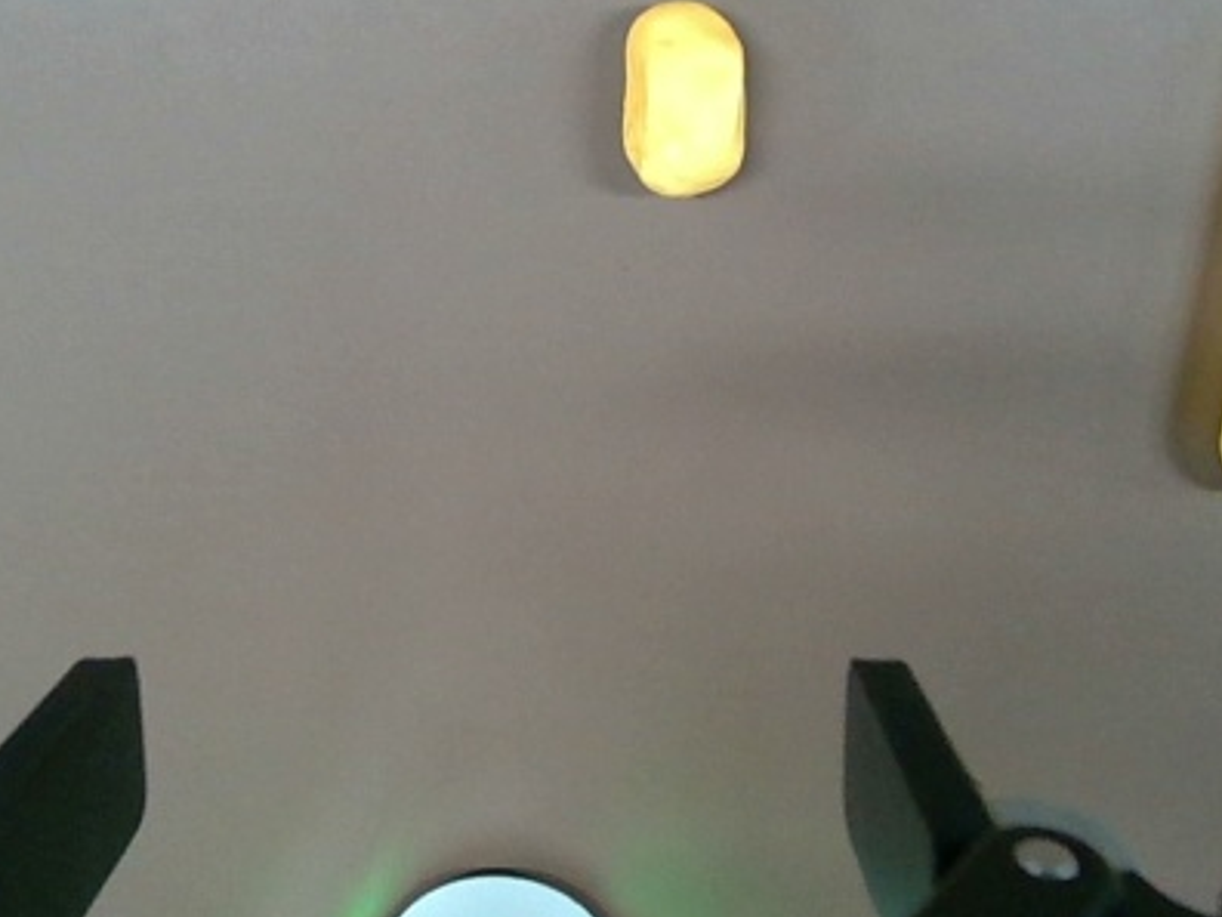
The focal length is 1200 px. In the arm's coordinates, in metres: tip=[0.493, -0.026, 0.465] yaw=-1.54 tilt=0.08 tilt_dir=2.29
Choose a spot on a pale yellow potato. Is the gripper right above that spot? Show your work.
Pale yellow potato: at (680, 50)
Going straight down, the gripper lands at: (608, 281)
Error right in the image ≈ 0.037 m
Error up in the image ≈ 0.115 m
Image right, in the arm's axes = (cos(yaw), sin(yaw)) = (cos(-1.54), sin(-1.54)) = (0.031, -1.000)
Image up, in the arm's axes = (-sin(yaw), cos(yaw)) = (1.000, 0.031)
Move = error right · image right + error up · image up = 0.037 · (0.031, -1.000) + 0.115 · (1.000, 0.031) = (0.116, -0.033) m
Target = tip + move = (0.493, -0.026) + (0.116, -0.033) = (0.609, -0.059) m
Distance to move = √(0.116² + (-0.033)²) = 0.121 m
Lined up (within 0.02 m)? 0.121 ≥ 0.02, so no
